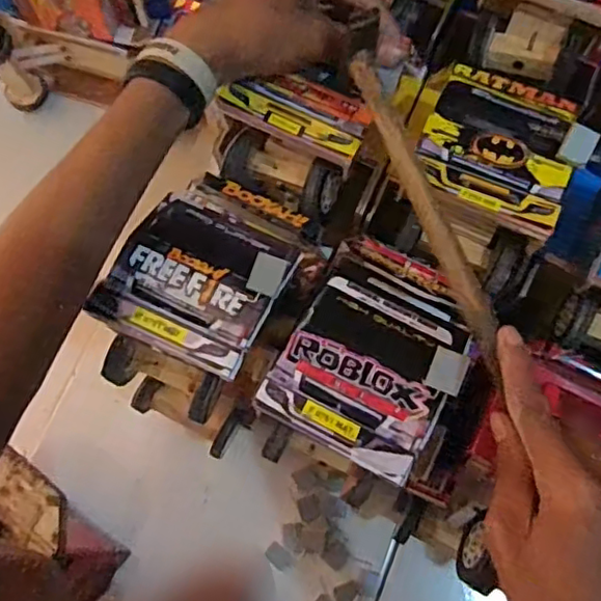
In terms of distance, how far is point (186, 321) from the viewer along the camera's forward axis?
0.390 meters

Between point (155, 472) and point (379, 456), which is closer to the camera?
point (379, 456)

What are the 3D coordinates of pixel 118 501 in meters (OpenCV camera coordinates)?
(-0.194, 0.215, 0.683)

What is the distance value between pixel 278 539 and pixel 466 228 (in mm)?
389

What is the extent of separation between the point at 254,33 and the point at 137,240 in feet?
0.473

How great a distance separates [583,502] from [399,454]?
105mm

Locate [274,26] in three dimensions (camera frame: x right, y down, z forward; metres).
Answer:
(-0.016, -0.164, 0.384)

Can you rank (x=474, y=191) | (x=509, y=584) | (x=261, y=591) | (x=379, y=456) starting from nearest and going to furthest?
1. (x=509, y=584)
2. (x=379, y=456)
3. (x=474, y=191)
4. (x=261, y=591)

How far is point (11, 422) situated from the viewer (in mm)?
338

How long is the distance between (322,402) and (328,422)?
0.014m

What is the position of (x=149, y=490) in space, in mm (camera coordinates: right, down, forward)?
(-162, 204, 687)

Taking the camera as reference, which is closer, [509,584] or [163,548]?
[509,584]

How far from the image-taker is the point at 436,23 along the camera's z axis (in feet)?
1.784

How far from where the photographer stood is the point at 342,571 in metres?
0.657

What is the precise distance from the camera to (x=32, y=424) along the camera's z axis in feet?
2.255

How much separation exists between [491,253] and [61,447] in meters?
0.499

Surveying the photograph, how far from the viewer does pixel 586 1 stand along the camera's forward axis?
446 millimetres

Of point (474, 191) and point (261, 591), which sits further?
point (261, 591)

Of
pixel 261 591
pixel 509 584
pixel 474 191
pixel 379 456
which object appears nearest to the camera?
pixel 509 584

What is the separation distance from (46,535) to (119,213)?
301mm

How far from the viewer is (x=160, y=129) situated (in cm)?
36.1

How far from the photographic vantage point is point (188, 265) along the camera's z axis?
0.401m

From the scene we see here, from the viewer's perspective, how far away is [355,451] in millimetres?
371
